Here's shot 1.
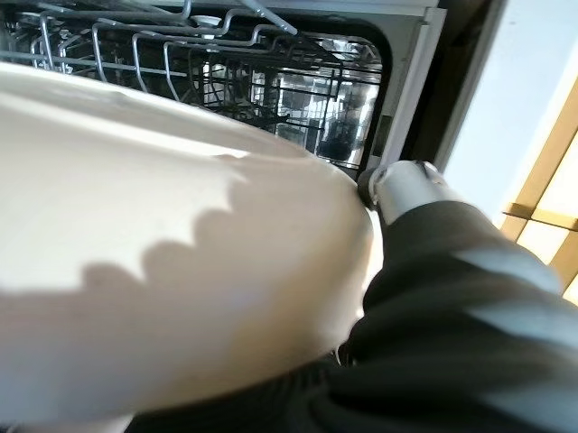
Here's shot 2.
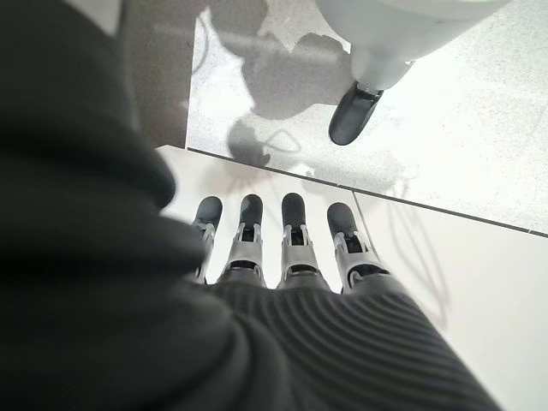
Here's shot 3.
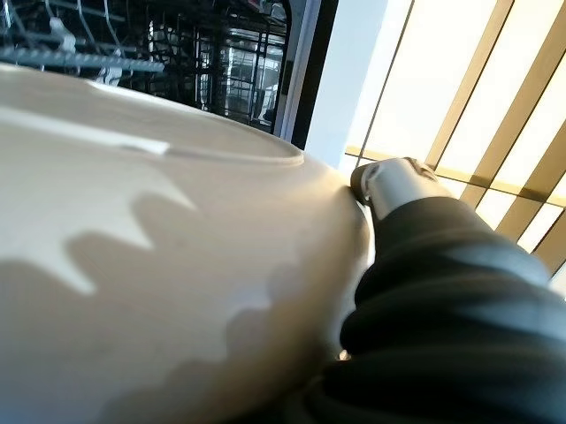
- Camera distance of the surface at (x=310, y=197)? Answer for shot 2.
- 17.1 in
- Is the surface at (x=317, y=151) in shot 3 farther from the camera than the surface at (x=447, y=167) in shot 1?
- Yes
